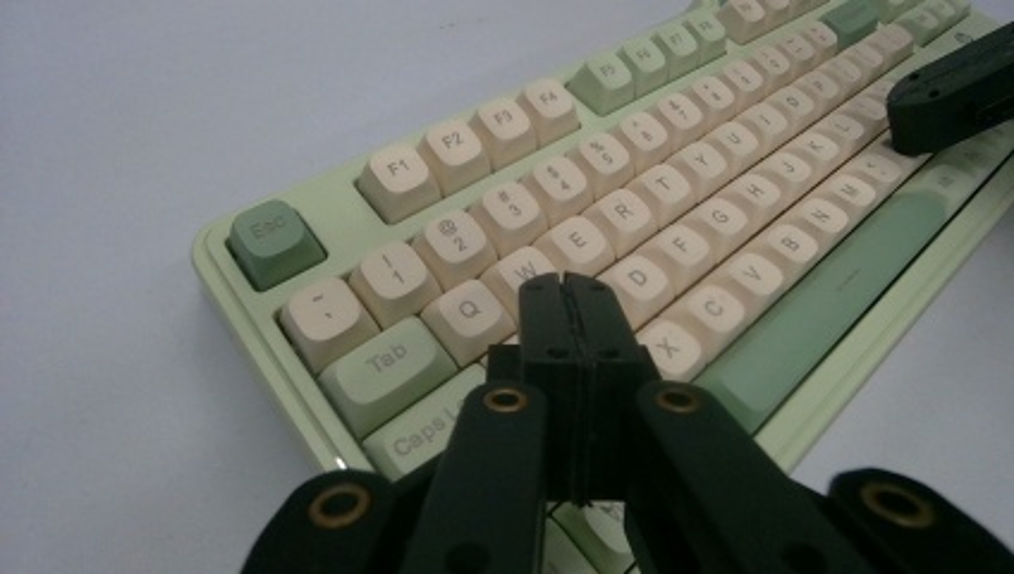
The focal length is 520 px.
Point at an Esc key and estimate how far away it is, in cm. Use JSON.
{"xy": [276, 240], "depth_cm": 12.7}
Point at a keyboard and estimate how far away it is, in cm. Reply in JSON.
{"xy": [668, 204], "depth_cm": 15.6}
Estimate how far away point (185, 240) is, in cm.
17.1
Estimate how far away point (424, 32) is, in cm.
25.2
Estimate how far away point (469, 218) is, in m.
0.140
